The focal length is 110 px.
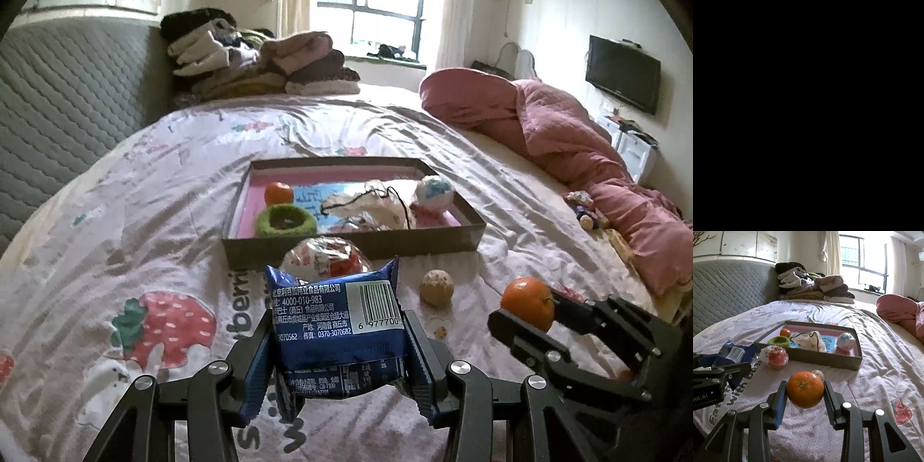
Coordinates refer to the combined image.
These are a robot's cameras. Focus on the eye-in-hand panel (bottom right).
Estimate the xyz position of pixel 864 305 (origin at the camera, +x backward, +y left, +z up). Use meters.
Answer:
(-1.158, -0.658, 0.491)

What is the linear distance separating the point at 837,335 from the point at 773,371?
0.285m

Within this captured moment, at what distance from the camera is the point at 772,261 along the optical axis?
1.469 m

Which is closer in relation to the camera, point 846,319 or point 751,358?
point 751,358

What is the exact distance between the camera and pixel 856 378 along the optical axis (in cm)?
22.9

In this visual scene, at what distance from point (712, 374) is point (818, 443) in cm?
15.7

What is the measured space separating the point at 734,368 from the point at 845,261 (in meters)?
3.864

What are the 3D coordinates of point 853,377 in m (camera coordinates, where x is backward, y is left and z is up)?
(-0.233, -0.101, -0.068)

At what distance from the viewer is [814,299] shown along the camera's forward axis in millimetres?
1324

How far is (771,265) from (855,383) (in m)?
1.749

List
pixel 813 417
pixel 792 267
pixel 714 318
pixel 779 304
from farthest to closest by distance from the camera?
pixel 792 267, pixel 779 304, pixel 714 318, pixel 813 417

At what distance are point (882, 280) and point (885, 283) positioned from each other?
12.0 cm

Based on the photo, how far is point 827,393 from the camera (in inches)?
3.58

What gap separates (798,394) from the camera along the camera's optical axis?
0.091 meters

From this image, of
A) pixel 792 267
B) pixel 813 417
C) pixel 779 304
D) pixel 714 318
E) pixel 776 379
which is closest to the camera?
pixel 813 417

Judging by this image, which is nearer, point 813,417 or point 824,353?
point 813,417

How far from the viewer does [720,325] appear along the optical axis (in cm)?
53.5

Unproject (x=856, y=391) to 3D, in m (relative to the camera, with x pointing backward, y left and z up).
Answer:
(-0.197, -0.096, -0.087)

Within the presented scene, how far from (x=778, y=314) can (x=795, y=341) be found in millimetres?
459

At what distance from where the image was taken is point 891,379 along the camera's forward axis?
0.221 meters

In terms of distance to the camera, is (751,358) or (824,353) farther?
(824,353)

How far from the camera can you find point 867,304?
1.355 meters

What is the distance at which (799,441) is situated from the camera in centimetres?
11.6
